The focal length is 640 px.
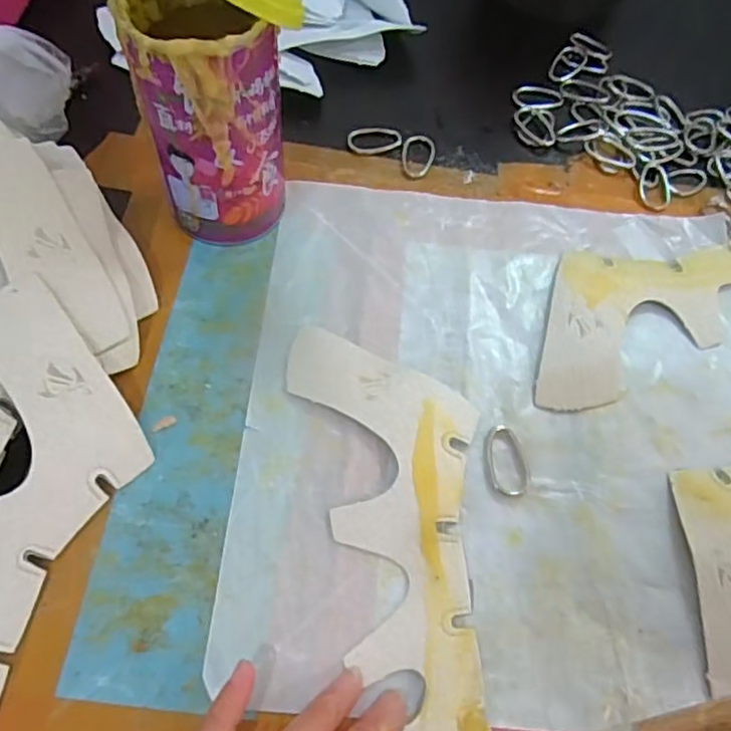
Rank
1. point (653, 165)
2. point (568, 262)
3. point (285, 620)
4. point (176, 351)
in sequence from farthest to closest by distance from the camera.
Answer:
point (653, 165) > point (568, 262) > point (176, 351) > point (285, 620)

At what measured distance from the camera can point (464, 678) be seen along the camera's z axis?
0.829ft

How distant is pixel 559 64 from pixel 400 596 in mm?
371

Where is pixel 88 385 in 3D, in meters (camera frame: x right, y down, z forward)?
(-0.123, 0.009, 0.283)

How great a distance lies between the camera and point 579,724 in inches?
9.90

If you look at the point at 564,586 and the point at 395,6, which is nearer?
the point at 564,586

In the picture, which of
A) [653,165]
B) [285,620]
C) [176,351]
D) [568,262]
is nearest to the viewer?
[285,620]

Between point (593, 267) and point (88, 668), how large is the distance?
30.9 centimetres

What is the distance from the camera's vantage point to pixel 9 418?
0.28 metres

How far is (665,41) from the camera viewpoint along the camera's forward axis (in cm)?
49.6

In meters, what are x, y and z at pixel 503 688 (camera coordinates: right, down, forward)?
(0.055, 0.130, 0.256)

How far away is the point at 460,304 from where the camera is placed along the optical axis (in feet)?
1.11

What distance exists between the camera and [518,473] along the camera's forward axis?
297 millimetres

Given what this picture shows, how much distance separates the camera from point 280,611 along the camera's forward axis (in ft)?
0.87

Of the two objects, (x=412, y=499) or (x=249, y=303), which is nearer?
(x=412, y=499)

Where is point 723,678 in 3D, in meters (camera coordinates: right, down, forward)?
(0.143, 0.125, 0.255)

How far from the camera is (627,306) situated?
1.108ft

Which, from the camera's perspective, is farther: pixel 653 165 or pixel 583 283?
pixel 653 165

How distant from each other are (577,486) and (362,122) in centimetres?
25.6

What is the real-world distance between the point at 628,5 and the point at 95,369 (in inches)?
18.61

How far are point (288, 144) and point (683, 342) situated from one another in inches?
9.94

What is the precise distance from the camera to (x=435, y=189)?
38.1 centimetres

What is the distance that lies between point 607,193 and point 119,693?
1.201ft
